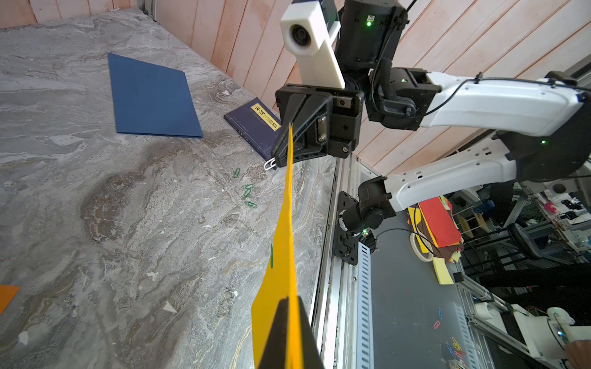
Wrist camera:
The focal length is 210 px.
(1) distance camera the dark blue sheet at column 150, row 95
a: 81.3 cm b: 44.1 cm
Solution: b
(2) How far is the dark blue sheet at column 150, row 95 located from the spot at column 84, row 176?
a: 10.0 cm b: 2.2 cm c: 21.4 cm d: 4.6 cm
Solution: c
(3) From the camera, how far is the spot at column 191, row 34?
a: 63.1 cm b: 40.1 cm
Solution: a
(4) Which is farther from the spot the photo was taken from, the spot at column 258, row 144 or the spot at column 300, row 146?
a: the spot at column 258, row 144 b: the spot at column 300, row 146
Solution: a
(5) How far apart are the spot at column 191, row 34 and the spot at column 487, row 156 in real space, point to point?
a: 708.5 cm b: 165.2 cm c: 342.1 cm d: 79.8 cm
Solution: d
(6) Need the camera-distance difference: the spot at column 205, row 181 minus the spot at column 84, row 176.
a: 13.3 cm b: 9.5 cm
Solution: b
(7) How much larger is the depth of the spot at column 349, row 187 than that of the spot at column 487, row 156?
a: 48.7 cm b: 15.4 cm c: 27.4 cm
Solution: c
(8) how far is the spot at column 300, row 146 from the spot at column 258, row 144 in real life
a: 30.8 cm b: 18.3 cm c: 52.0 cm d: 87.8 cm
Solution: a
